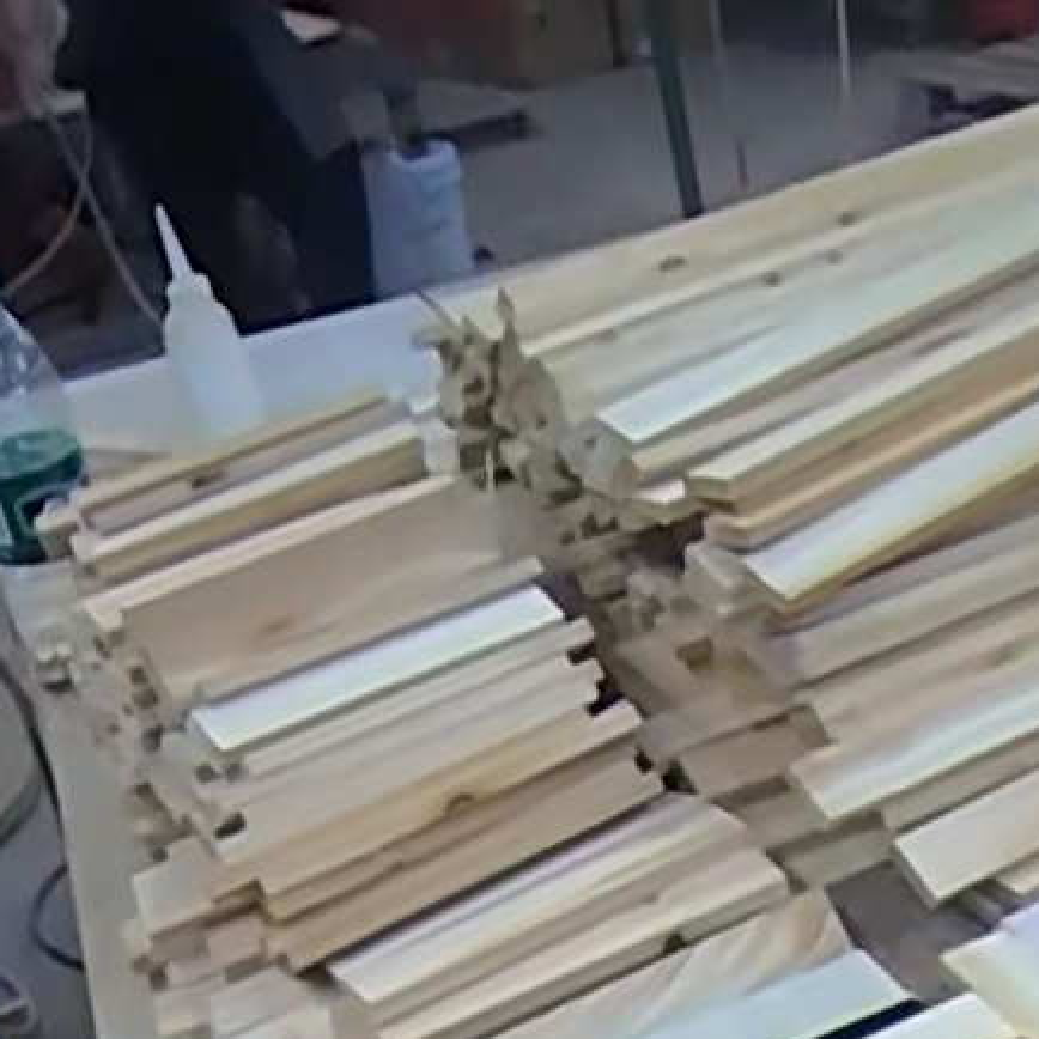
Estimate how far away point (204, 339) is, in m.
1.183
